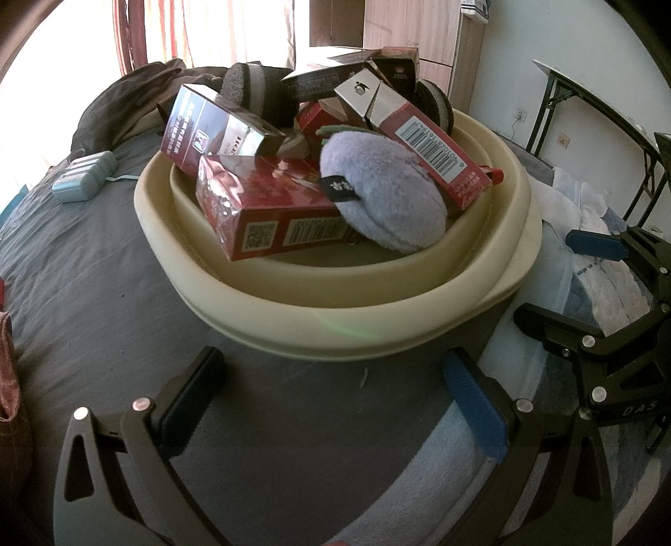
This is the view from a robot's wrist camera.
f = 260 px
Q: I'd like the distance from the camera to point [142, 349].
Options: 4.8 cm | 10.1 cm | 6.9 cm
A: 10.1 cm
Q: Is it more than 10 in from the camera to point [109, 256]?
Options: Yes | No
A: No
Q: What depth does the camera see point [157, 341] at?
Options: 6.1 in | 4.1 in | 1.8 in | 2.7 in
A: 4.1 in
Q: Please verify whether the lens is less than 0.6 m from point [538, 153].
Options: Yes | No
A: No
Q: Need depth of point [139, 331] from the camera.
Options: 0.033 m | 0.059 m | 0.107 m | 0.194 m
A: 0.107 m
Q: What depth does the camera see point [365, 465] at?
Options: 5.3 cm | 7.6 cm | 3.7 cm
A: 7.6 cm
